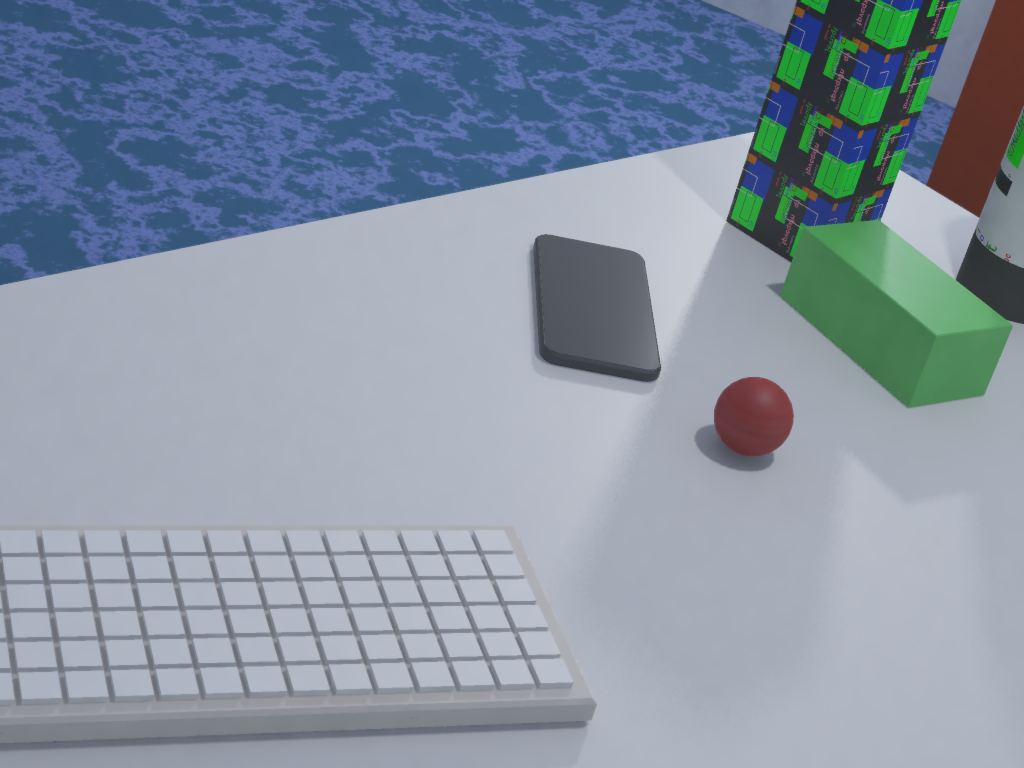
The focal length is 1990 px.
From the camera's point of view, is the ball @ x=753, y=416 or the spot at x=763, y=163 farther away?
spot at x=763, y=163

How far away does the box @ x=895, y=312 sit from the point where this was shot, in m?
1.217

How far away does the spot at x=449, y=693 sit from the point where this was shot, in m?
0.879

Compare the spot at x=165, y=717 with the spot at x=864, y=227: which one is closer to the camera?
spot at x=165, y=717

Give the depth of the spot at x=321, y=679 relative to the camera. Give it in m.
0.863

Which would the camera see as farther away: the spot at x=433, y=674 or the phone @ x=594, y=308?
phone @ x=594, y=308

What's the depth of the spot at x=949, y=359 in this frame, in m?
1.211

